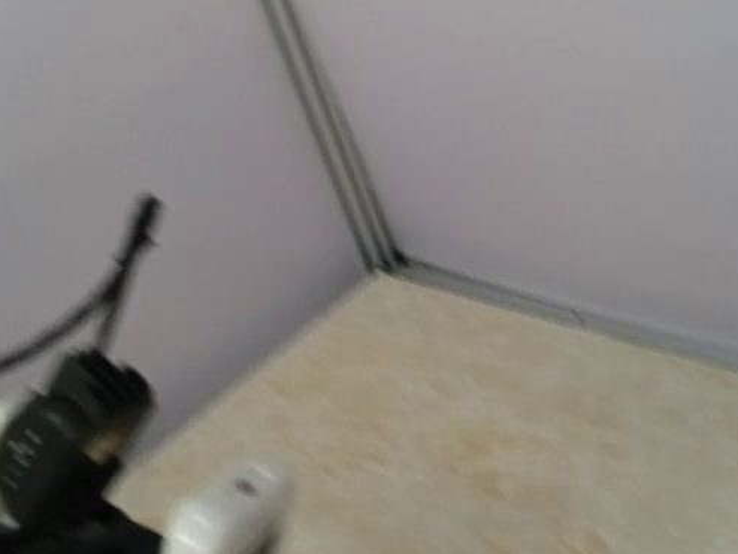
I need to know which of pixel (235, 547) and pixel (259, 194) is farther from the camera.
=> Pixel (259, 194)
What's the front-to-back distance from pixel (480, 57) to pixel (374, 305), relative to the camera? Report lengths in mm.
=> 203 mm
Kindly provide the distance between pixel (6, 335) and pixel (259, 194). Report lengths in mm.
=> 309 mm
How far into the scene is pixel (6, 335), counting from the camera? Report lengths in mm.
=> 685 mm
What's the camera depth reading for pixel (646, 432)? Report lengths in mm.
=> 567 mm
Give the depth of pixel (227, 79) relative to the camera. Report lengths in mm.
=> 791 mm
